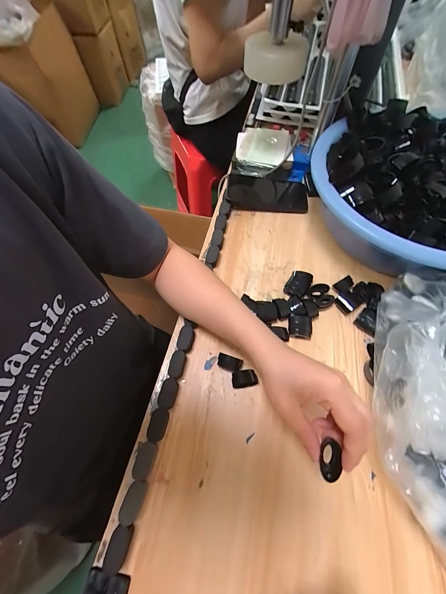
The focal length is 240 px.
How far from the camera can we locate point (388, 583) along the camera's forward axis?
23.8 cm

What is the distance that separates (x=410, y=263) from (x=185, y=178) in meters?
0.91

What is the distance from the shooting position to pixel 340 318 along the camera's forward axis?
37.6 cm

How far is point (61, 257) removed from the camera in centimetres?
21.0

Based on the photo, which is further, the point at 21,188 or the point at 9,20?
the point at 9,20

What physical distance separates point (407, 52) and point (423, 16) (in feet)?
0.40

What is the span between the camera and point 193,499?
0.27 metres

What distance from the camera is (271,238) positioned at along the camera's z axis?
451mm

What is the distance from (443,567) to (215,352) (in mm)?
316

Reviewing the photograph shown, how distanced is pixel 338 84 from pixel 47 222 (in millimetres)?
700

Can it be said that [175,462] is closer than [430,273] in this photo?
Yes

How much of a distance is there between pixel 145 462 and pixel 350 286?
1.253 feet

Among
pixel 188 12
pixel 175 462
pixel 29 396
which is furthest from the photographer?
pixel 188 12

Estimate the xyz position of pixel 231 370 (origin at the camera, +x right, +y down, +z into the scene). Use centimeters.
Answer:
(1.2, 9.9, 32.5)

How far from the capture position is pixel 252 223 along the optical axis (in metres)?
0.46

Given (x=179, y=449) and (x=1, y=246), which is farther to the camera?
(x=179, y=449)

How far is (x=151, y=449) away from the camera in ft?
0.95

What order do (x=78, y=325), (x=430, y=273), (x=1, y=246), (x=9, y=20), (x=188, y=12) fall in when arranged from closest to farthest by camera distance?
(x=1, y=246) → (x=78, y=325) → (x=430, y=273) → (x=188, y=12) → (x=9, y=20)

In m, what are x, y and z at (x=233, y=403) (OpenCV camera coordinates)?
(0.014, 0.141, 0.316)

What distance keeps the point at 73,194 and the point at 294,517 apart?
38.0 cm

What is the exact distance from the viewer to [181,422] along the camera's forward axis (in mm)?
306

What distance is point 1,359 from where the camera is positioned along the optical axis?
17.7 centimetres

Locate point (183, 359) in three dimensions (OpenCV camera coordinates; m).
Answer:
(-0.054, 0.086, 0.329)
